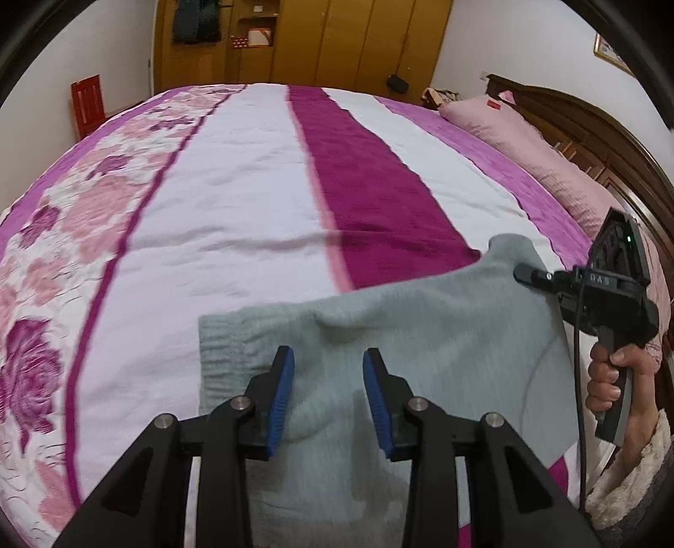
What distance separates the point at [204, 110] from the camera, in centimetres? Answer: approximately 49.2 centimetres
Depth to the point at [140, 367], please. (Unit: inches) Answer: approximately 5.3 inches
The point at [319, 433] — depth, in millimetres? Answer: approximately 128 millimetres
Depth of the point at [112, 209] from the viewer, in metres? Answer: approximately 0.220 metres
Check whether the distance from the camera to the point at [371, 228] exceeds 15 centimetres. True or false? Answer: true
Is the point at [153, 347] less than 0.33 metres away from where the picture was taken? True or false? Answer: true
